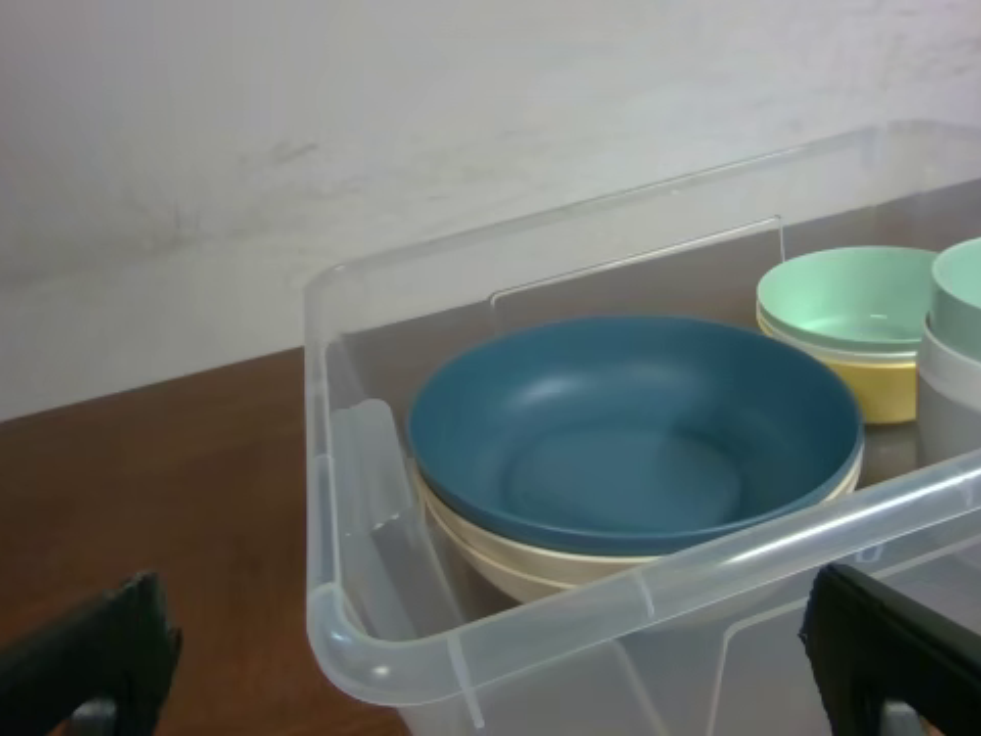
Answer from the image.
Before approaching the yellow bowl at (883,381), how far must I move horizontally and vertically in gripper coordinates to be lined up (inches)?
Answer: 7.7 in right, 3.1 in down
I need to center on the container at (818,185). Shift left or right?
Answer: Right
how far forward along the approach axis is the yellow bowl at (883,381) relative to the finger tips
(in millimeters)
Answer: 227 mm
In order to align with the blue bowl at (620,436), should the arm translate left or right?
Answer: Right
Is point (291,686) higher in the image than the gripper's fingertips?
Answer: No
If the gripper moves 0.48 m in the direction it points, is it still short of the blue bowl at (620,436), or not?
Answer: No
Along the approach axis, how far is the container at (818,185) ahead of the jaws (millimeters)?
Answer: 354 mm
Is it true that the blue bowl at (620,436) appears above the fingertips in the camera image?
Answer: Yes
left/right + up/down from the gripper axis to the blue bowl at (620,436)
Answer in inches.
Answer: 2.7 in right, 4.9 in down
